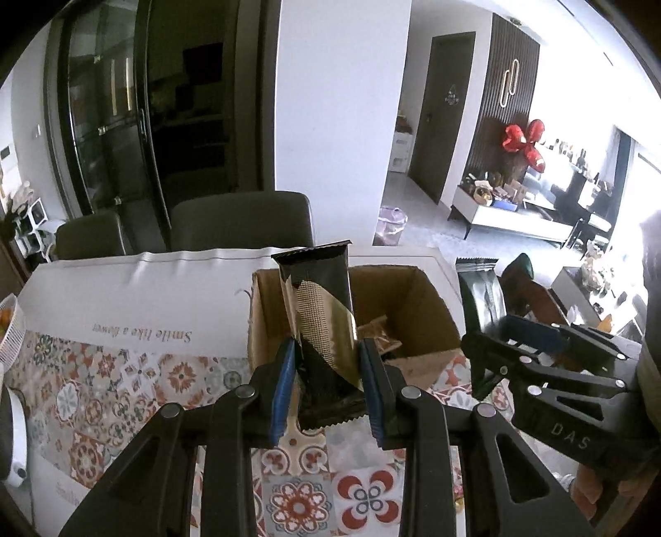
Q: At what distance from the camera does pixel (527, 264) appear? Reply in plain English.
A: The z-distance from the camera to pixel (527, 264) is 21 in.
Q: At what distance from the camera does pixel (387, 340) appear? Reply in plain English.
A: The z-distance from the camera to pixel (387, 340) is 14 in.
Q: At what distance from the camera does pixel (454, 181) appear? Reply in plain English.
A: The z-distance from the camera to pixel (454, 181) is 87 in.
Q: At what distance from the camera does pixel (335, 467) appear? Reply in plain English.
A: The z-distance from the camera to pixel (335, 467) is 11 in.
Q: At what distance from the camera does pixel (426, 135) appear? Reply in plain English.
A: The z-distance from the camera to pixel (426, 135) is 103 in.
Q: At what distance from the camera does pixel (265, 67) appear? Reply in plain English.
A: The z-distance from the camera to pixel (265, 67) is 32 in.
